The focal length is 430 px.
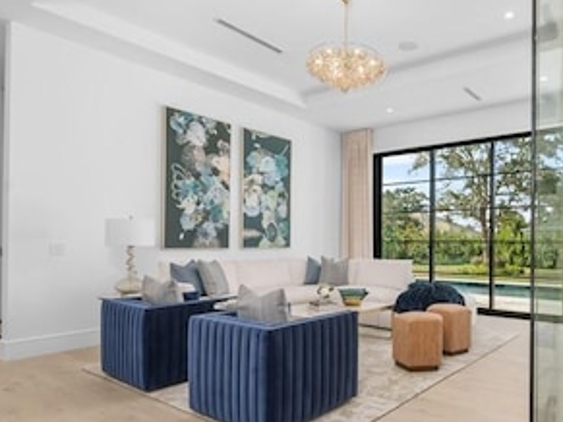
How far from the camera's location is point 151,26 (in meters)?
5.01

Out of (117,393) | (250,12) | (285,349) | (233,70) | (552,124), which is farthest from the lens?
(233,70)

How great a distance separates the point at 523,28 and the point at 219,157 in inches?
158

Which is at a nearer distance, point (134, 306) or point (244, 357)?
point (244, 357)

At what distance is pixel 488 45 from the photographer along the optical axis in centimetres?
447

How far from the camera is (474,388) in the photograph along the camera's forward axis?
2943 mm

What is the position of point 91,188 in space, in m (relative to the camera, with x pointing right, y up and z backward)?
(-1.84, 0.18, -5.19)

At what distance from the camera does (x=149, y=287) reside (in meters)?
3.73

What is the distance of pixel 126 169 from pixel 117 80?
96 centimetres

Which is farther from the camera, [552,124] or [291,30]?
[291,30]

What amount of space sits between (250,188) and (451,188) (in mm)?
3186

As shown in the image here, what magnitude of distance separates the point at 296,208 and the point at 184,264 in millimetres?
2209

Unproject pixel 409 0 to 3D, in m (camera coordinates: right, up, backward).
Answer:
(1.22, 1.87, -3.87)

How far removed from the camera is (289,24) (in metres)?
4.59

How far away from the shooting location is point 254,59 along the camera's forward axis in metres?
5.58

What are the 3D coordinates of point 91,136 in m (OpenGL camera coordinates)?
(-1.83, 0.73, -5.22)

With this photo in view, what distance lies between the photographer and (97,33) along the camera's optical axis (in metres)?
4.89

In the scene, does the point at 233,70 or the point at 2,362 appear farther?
the point at 233,70

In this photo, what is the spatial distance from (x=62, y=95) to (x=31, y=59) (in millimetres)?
370

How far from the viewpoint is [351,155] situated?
7792 millimetres

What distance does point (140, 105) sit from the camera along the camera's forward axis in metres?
5.58

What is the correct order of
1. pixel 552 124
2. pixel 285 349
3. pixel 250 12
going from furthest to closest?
pixel 250 12 → pixel 285 349 → pixel 552 124

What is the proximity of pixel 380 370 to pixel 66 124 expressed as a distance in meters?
3.95
